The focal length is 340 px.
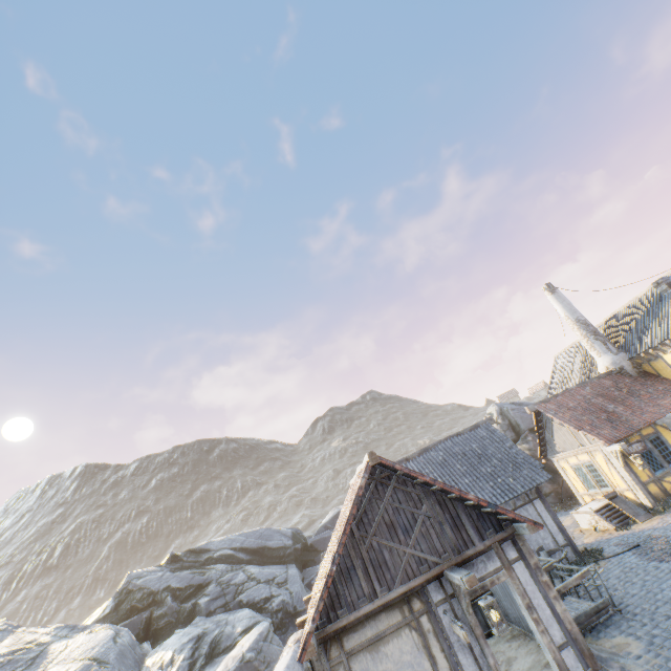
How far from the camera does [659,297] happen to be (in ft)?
61.2

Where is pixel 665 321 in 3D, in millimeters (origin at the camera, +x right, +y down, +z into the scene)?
(17107, -734, 17406)

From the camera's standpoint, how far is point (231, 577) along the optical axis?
21688 mm

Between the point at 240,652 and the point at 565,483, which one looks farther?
the point at 565,483

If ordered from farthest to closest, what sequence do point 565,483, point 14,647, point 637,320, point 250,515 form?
point 250,515 → point 565,483 → point 637,320 → point 14,647

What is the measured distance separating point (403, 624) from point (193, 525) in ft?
289

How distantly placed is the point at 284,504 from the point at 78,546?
48.7 metres

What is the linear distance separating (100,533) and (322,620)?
98.3m

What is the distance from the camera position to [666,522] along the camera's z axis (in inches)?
503

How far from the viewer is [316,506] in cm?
6594

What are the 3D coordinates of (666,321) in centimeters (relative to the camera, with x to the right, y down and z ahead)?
(1701, -73, 1725)

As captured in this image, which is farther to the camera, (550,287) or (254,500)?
(254,500)

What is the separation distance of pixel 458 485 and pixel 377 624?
7.70 metres

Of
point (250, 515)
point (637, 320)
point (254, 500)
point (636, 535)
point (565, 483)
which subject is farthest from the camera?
point (254, 500)

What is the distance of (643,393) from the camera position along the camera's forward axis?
17.4 metres

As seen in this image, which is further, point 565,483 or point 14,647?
point 565,483

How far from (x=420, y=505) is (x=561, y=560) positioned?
7.34 meters

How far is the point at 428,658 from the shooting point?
24.6 feet

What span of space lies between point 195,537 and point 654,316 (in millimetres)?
87559

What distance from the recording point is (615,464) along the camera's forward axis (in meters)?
15.1

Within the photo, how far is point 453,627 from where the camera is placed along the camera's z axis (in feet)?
24.2

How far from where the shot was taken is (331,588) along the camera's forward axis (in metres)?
7.84

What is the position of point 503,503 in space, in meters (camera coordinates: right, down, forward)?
(6.80, 6.80, 13.55)
